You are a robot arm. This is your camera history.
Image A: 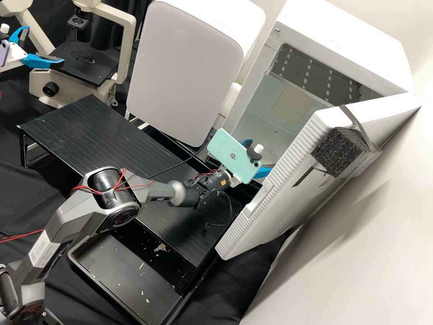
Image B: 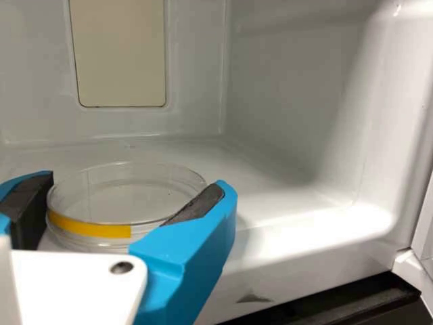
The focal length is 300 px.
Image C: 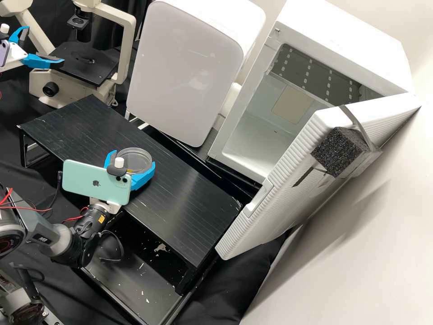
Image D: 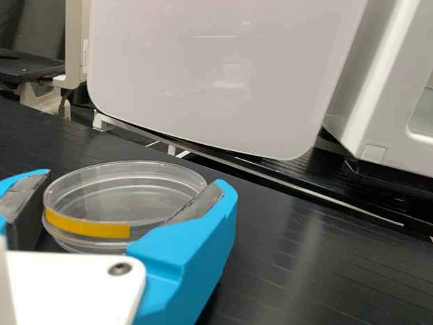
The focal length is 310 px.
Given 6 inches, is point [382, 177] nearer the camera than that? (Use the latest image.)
No.
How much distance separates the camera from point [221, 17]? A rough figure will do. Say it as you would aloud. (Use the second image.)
Twelve inches.
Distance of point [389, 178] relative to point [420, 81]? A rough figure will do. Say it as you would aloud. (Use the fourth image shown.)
Four inches.
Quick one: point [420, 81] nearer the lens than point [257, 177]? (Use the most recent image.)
Yes.
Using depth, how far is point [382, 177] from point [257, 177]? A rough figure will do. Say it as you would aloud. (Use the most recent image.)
Five inches.
